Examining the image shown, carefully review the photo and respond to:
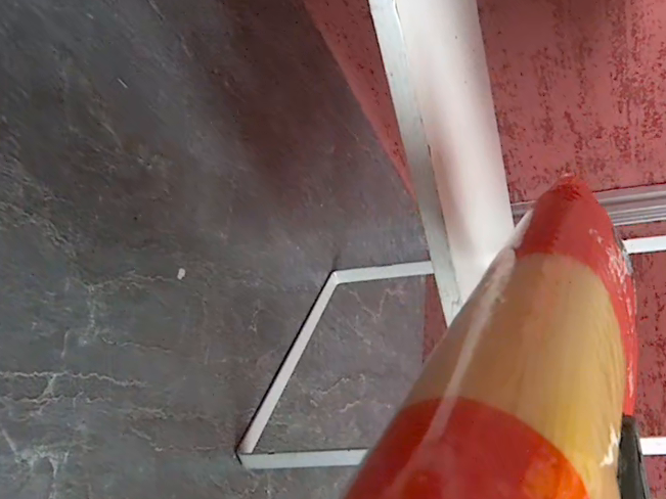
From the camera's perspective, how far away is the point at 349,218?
65.5cm

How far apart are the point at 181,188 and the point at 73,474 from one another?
6.36 inches

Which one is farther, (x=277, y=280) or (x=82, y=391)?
(x=277, y=280)

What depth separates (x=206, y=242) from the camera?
0.436 m

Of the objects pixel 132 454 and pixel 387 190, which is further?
pixel 387 190

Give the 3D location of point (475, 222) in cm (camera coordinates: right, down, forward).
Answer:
(8.3, -1.4, 38.7)

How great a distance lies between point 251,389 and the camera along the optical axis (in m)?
0.465

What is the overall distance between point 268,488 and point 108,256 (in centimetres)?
19.4

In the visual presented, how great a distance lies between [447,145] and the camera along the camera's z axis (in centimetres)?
33.7

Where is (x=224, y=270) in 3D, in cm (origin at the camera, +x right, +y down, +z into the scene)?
(-6.4, 1.3, 45.3)

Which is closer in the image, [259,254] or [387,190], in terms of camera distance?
[259,254]

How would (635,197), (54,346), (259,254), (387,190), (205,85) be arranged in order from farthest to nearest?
(635,197) > (387,190) > (259,254) > (205,85) > (54,346)

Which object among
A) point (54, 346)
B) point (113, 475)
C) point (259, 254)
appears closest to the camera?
point (54, 346)

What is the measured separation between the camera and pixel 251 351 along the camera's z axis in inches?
18.51

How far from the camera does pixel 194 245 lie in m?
0.428

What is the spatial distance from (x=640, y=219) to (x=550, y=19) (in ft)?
1.087

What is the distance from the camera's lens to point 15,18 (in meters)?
0.329

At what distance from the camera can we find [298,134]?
1.884ft

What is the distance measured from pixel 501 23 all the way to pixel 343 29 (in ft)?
0.487

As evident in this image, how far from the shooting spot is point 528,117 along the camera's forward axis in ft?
2.430

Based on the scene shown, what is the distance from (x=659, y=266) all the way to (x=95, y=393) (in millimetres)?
695

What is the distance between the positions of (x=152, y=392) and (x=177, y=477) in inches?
1.87

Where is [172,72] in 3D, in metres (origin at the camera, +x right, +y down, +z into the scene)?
(-0.088, -0.094, 0.428)
